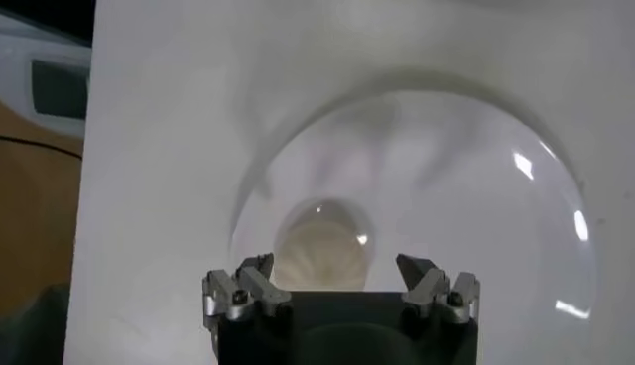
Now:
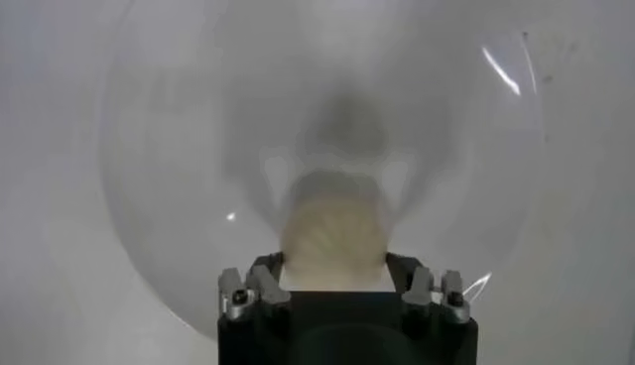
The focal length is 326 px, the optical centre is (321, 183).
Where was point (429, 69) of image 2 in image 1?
[495, 210]
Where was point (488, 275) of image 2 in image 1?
out of view
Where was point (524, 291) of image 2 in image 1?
out of view
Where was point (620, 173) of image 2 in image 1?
out of view
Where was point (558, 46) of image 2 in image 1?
[612, 194]
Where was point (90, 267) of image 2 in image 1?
[204, 350]
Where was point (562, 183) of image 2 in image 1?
[610, 312]
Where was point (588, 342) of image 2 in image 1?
out of view
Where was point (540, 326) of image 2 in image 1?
out of view
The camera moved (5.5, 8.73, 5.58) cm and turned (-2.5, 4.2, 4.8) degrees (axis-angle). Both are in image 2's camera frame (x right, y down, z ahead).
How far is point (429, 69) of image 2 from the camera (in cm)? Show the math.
Same point in image 1: (495, 210)
Lens distortion: small
Corrected for the turn = (495, 210) rotated by (2.5, -4.2, -4.8) degrees = (466, 182)
Parallax in y = 182 - 69 = 113 px
Pixels from centre = 182 - 183 = -1 px
Depth = (focal length * move down - pixels from centre * move ahead) / parallax = (326 * 8.73 - (-1) * 5.58) / 113 = (2845.98 - (-5.58)) / 113 = 2851.56 / 113 = 25.2 cm
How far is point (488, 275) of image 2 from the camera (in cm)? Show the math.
Same point in image 1: out of view, so can't triangulate
Estimated depth ≈ 28.2 cm
